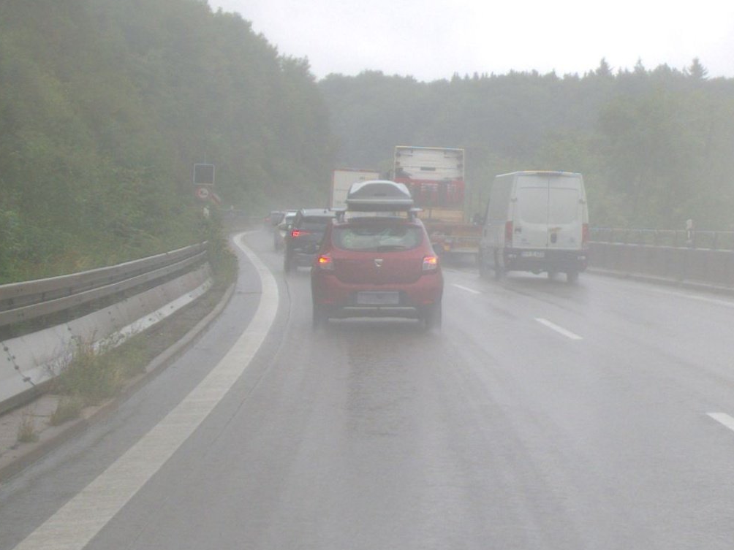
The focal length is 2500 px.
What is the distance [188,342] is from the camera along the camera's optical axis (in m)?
27.2

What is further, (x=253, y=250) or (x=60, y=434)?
(x=253, y=250)

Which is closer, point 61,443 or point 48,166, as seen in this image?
point 61,443

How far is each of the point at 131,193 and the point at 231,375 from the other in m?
29.4

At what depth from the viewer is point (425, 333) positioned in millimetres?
31682

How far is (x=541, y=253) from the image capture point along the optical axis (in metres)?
56.9

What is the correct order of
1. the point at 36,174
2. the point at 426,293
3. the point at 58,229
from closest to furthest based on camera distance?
the point at 426,293 < the point at 58,229 < the point at 36,174

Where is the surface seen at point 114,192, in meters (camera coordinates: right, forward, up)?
(-4.99, 49.84, 1.62)

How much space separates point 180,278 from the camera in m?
35.9

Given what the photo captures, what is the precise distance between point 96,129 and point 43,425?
4092 centimetres

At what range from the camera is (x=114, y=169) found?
52.2 metres

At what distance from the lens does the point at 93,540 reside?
38.7 feet

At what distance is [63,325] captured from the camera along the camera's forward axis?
2191 cm

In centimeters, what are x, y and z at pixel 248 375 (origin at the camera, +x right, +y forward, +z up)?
(-112, 2385, -94)

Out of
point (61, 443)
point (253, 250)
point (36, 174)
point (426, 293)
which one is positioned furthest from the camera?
point (253, 250)

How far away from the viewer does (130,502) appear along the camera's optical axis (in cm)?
1328

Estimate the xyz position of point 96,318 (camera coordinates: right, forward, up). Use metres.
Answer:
(-2.56, 23.91, -0.40)

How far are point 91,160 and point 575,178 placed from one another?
1247cm

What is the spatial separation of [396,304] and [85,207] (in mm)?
11598

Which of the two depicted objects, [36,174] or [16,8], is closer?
[36,174]

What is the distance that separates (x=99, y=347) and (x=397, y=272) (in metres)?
11.9

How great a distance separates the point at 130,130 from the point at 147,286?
32.3 meters

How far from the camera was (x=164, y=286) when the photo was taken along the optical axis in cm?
3157
